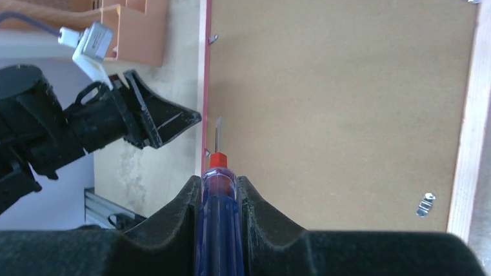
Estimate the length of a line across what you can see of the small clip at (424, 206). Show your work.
True size ≈ 2.3 cm
Edge pixels: (420, 216), (431, 193)
Size in the image = √((431 - 420)² + (216 - 193)²) = 25 px
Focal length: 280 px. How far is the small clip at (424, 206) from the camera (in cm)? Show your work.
Depth = focal length · true size / size in the image = 280 · 2.3 / 25 = 25.8 cm
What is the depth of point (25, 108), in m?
0.270
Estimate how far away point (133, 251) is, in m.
0.042
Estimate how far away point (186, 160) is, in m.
0.488
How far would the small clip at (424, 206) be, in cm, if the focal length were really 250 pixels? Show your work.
Depth = focal length · true size / size in the image = 250 · 2.3 / 25 = 23.0 cm
